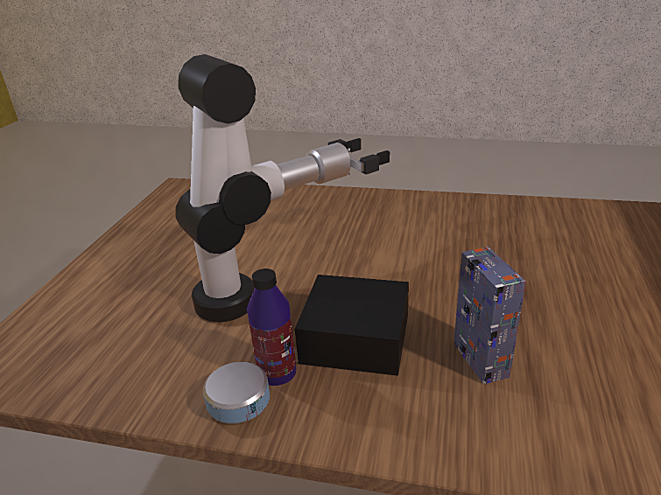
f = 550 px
- How far are pixel x=193, y=120 and the bottle at x=271, y=329 from each other? Roughly is fine. Say it as you would aloud.
- Thirty-one centimetres
- What is the depth value of the can at x=236, y=393? Roughly is fine. Say it as you would aloud.
- Seventy centimetres
- Compute the depth of pixel x=193, y=120 in camera coordinates. Roughly is fine. Say it as you would aloud.
- Seventy-seven centimetres
- What is the depth value of the bottle at x=271, y=329? Roughly is fine. Say it as you would aloud.
- Seventy centimetres
- Not the pixel distance, the real one: how far is pixel x=408, y=249 from the can at x=236, y=393? Roughly is fine. Say it as you would aloud.
- Forty-eight centimetres
